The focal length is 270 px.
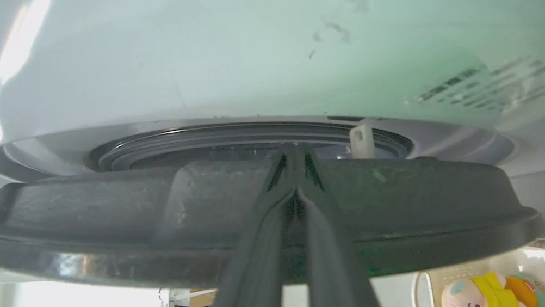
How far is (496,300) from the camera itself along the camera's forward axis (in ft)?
1.19

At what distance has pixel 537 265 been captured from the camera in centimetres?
36.5

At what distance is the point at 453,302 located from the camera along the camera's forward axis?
38.3 cm

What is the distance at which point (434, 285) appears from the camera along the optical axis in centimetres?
41.9

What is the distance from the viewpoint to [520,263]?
0.39 metres

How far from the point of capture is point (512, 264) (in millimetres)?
395

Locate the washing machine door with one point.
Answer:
(106, 213)
